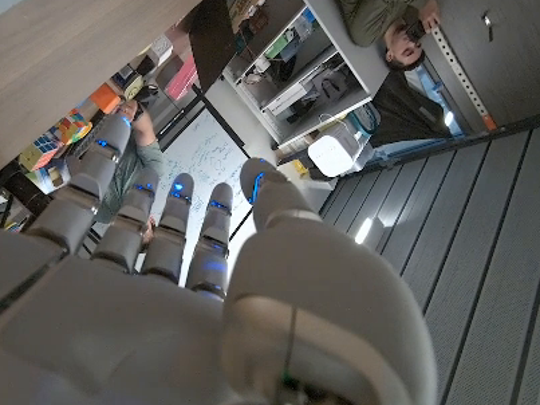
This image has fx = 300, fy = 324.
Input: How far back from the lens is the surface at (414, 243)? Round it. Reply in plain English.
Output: The surface at (414, 243) lies at roughly 2.2 m from the camera.
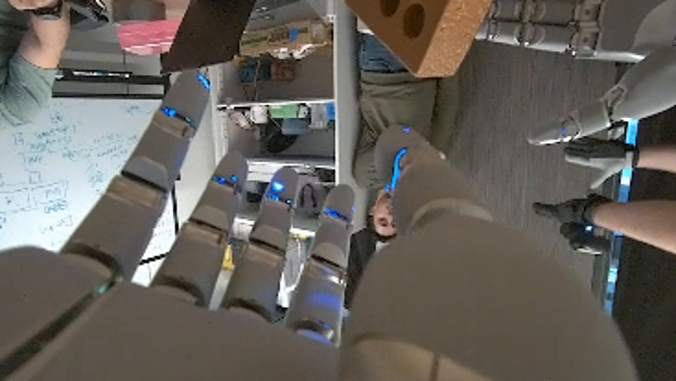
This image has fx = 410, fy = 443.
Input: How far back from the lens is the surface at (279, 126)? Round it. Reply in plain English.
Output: The surface at (279, 126) lies at roughly 2.5 m from the camera.
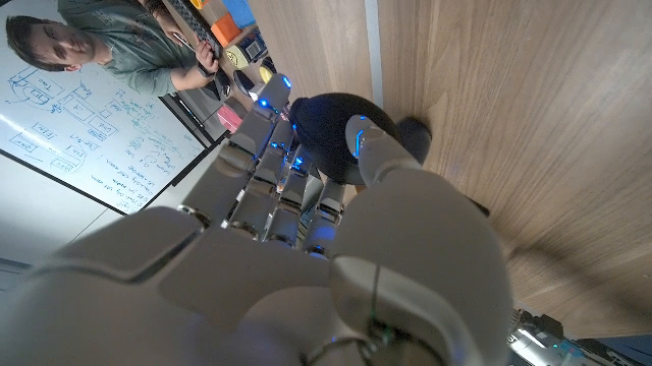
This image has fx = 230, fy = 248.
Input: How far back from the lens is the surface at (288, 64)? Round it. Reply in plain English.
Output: The surface at (288, 64) lies at roughly 0.5 m from the camera.
